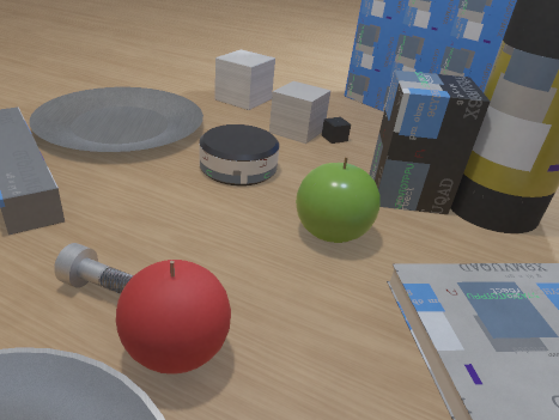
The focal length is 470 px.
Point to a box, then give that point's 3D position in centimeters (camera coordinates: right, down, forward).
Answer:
(426, 140), at (13.0, -6.1, 43.4)

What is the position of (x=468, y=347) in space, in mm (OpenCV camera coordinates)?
(119, 87, 302)

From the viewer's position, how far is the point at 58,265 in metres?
0.319

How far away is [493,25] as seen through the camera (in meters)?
0.562

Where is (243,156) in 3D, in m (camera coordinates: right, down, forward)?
(-0.036, -0.053, 0.465)

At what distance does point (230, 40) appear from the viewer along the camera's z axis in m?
0.985

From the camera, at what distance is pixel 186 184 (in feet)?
1.558

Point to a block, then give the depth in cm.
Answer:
(335, 129), 58.1 cm

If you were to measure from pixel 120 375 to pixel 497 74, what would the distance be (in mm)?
381

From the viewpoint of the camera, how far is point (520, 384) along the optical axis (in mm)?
281

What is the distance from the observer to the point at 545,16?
37.2cm

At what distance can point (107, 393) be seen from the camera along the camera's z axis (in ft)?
0.701

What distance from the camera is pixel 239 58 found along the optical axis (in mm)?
660

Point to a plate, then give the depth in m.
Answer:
(116, 119), 0.589 m
